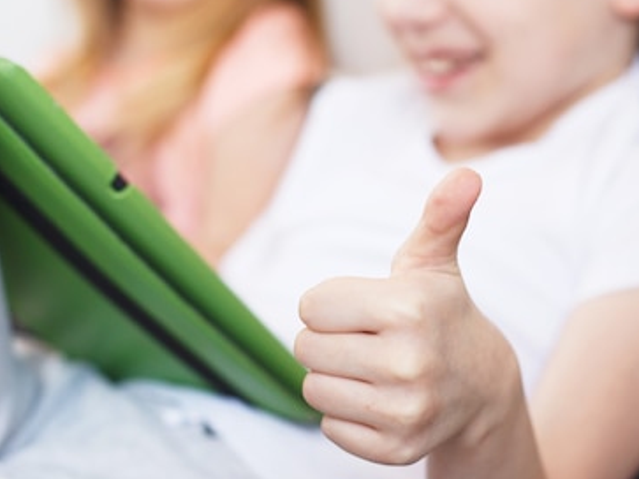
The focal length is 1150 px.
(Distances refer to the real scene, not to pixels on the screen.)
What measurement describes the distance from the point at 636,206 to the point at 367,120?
273mm

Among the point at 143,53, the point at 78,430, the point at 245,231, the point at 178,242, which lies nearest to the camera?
the point at 178,242

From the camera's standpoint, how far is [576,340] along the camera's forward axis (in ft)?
2.22

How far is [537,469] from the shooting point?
0.58 meters

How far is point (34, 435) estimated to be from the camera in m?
0.72

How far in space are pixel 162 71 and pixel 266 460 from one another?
22.6 inches

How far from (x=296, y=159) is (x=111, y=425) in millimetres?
337

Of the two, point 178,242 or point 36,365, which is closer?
point 178,242

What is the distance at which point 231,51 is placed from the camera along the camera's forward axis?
45.7 inches

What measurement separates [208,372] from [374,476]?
12cm

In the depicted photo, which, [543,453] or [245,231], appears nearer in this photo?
[543,453]

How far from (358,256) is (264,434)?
0.45 ft

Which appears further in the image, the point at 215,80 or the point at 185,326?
the point at 215,80

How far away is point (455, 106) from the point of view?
84 cm

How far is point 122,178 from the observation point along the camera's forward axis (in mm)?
578

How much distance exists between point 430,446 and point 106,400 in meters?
0.33

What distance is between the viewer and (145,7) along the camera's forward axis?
1272 millimetres

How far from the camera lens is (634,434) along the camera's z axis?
68 cm

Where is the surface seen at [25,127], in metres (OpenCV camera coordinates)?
(-0.15, -0.06, 0.57)

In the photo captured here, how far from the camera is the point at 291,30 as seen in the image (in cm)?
116

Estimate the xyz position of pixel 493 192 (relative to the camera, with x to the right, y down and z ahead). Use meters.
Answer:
(0.12, -0.03, 0.77)

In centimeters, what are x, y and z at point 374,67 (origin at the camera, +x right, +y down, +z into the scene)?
(6, -18, 118)

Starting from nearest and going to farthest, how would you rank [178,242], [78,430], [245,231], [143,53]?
[178,242], [78,430], [245,231], [143,53]
